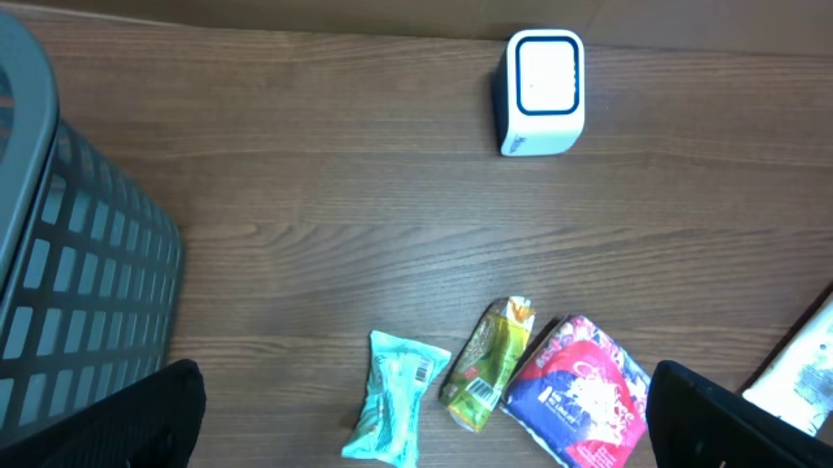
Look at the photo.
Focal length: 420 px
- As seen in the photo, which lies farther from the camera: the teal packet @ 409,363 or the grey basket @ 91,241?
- the teal packet
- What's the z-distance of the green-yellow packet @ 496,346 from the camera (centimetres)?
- approx. 42.3 cm
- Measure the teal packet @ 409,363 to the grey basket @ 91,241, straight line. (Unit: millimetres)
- approx. 287 mm
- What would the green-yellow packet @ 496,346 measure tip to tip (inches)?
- approx. 5.4 in
